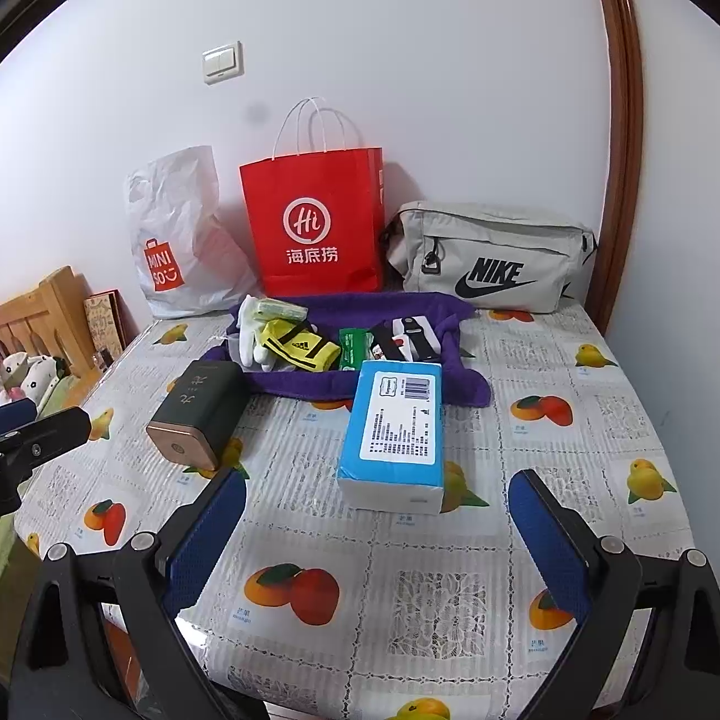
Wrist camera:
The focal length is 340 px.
Q1. After a left-right mirror of this image, would the dark green tin at (199, 410) sit in the left or right half?
A: left B: right
A1. B

Q2. If the dark green tin at (199, 410) were nudged toward the picture's centre line, which way would it travel, left or right?
A: right B: left
A2. A

